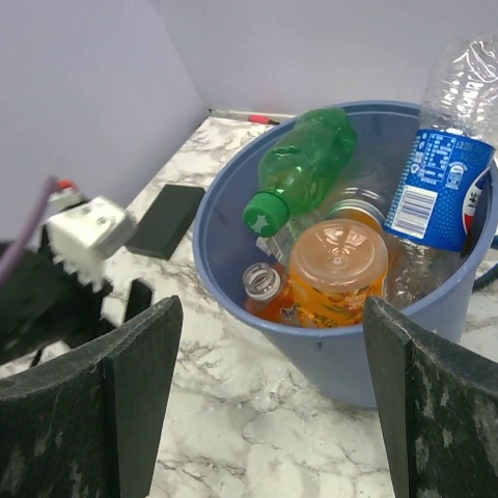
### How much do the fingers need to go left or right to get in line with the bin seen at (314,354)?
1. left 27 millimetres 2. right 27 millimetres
2. right 27 millimetres

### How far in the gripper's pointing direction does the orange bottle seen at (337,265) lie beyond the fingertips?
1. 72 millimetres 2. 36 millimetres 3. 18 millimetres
1. 72 millimetres

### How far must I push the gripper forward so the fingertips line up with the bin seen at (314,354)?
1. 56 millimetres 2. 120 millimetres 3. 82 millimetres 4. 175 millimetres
1. 56 millimetres

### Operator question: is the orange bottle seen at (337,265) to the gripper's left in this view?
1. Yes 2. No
2. No

